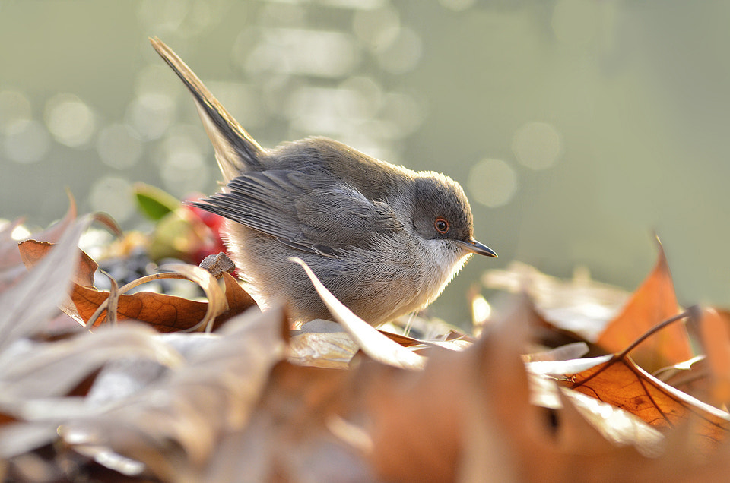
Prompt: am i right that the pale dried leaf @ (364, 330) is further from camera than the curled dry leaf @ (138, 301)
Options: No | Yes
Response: No

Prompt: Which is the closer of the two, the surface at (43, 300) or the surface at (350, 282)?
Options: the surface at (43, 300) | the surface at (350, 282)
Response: the surface at (43, 300)

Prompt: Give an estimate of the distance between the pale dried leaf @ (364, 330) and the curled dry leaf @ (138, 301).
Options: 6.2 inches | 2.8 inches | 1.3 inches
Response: 2.8 inches

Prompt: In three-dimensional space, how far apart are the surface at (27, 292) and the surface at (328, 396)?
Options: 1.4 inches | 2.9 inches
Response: 2.9 inches

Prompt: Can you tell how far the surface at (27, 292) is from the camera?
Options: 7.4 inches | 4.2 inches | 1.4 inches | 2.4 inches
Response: 7.4 inches

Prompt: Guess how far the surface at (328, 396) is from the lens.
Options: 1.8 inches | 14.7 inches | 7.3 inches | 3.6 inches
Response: 7.3 inches

